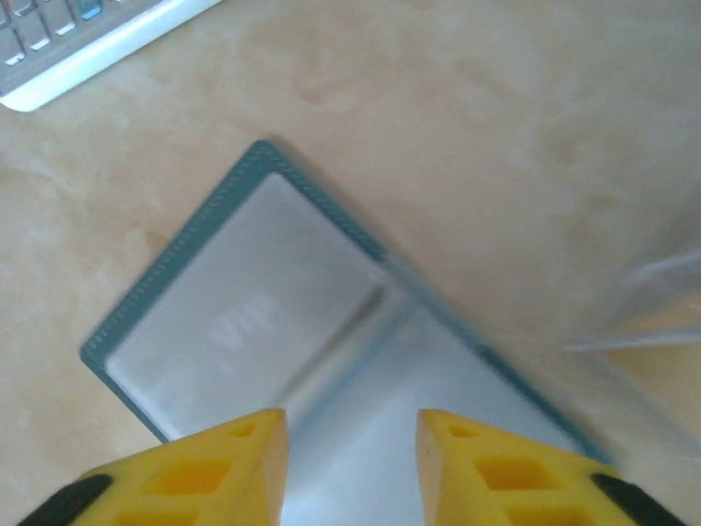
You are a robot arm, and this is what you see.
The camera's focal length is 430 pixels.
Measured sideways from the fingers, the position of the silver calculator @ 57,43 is 9.9 centimetres to the left.
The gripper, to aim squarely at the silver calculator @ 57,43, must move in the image up.
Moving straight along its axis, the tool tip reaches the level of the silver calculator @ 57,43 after 9.4 centimetres.
